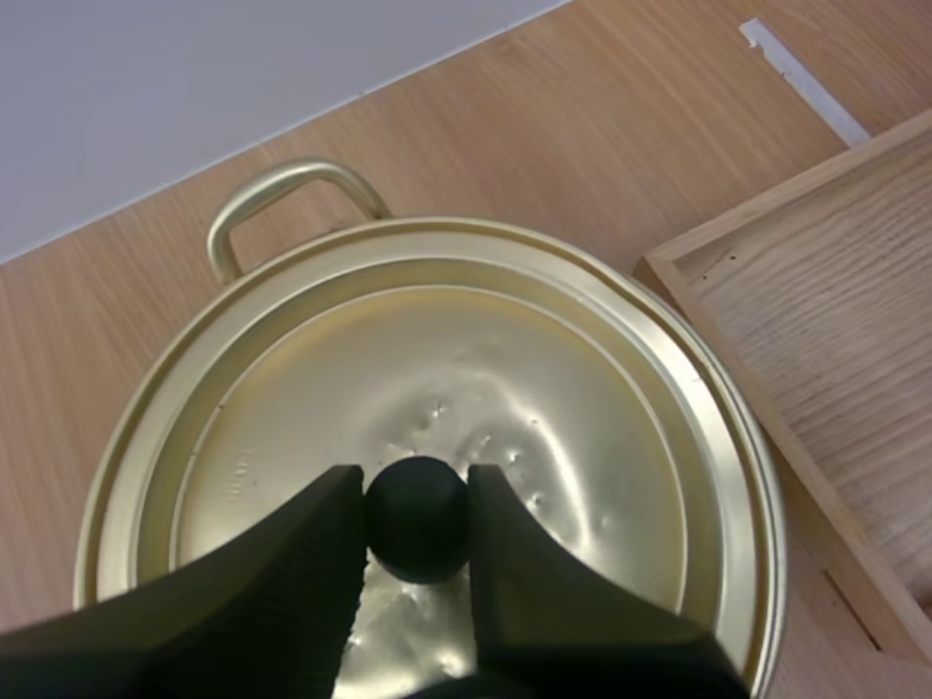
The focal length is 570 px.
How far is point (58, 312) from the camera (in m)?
0.248
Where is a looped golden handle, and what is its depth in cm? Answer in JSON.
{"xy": [283, 176], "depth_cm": 15.7}
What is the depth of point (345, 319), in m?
0.165
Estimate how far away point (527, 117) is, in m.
0.270
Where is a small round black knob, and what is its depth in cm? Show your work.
Location: (420, 522)
Endpoints: (417, 457), (417, 584)
Size in the image = 584 - 457 = 127 px
Real size ≈ 2.8 cm
Distance from the camera = focal length * real size / size in the image = 570 * 2.8 / 127 = 12.6 cm
